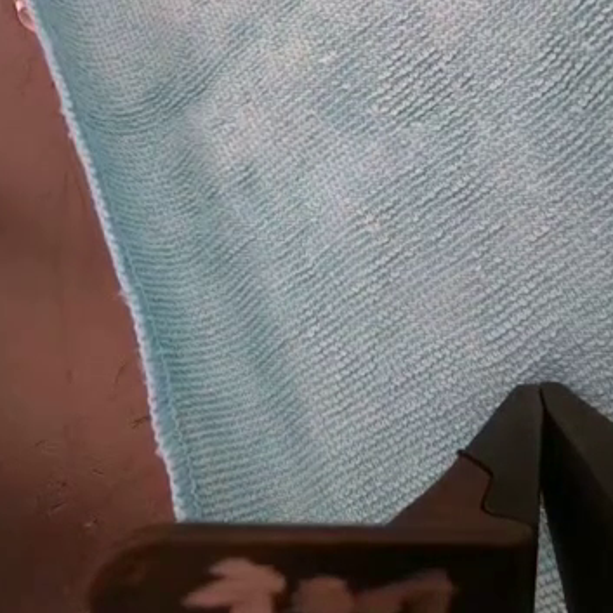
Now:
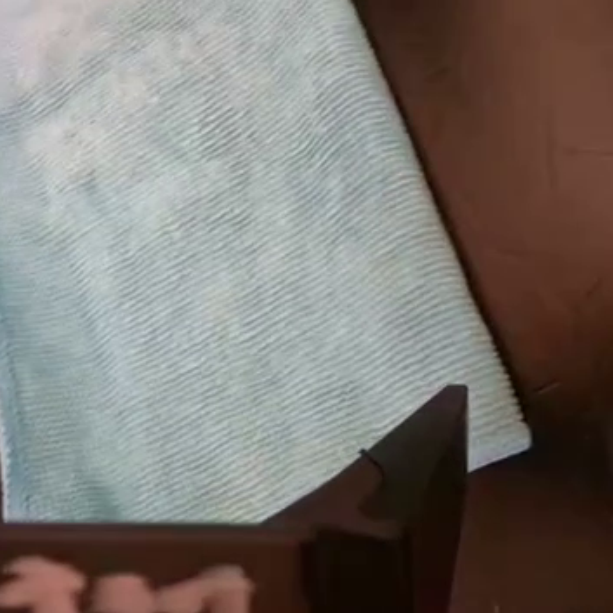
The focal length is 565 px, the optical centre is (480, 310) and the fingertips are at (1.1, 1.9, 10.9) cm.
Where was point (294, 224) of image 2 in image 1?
[552, 189]
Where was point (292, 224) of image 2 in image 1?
[549, 189]
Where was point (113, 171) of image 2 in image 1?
[277, 159]
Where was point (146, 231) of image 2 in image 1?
[329, 231]
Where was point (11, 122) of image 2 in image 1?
[143, 119]
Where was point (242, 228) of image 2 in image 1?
[469, 206]
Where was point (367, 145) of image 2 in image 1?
out of view
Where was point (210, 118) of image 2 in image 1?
[406, 69]
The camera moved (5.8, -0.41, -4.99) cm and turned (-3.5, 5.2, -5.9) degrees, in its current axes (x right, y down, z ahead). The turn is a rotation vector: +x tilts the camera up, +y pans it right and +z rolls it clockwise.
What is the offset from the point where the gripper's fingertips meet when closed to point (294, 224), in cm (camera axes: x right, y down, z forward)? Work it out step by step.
In image 1: (552, 189)
Lens distortion: small
Without the rotation = (552, 189) rotated by (3.5, -5.2, 5.9) degrees = (515, 159)
Parallax in x = 515 - 294 = 221 px
Pixels from centre = 515 - 480 = 35 px
Depth = (focal length * move right - pixels from centre * move ahead) / parallax = (565 * 5.8 - 35 * (-4.99)) / 221 = (3277 - (-174.65)) / 221 = 3451.65 / 221 = 15.6 cm
Right of the camera = (x - centre x) * depth / focal length = (294 - 480) * 15.6 / 565 = -5.1 cm
Down from the camera = (y - centre y) * depth / focal length = (224 - 310) * 15.6 / 565 = -2.4 cm
Offset = (right, down, depth) - fingertips = (-5.1, -2.4, 15.6) - (1.1, 1.9, 10.9) = (-6.2, -4.3, 4.7) cm
Would closing now pinch that exact spot? no
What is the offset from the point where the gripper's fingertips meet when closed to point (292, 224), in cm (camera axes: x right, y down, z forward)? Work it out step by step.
In image 1: (549, 189)
Lens distortion: small
Without the rotation = (549, 189) rotated by (3.5, -5.2, 5.9) degrees = (512, 159)
Parallax in x = 512 - 292 = 220 px
Pixels from centre = 512 - 480 = 32 px
Depth = (focal length * move right - pixels from centre * move ahead) / parallax = (565 * 5.8 - 32 * (-4.99)) / 220 = (3277 - (-159.68)) / 220 = 3436.68 / 220 = 15.6 cm
Right of the camera = (x - centre x) * depth / focal length = (292 - 480) * 15.6 / 565 = -5.2 cm
Down from the camera = (y - centre y) * depth / focal length = (224 - 310) * 15.6 / 565 = -2.4 cm
Offset = (right, down, depth) - fingertips = (-5.2, -2.4, 15.6) - (1.1, 1.9, 10.9) = (-6.3, -4.3, 4.7) cm
Would closing now pinch that exact spot? no
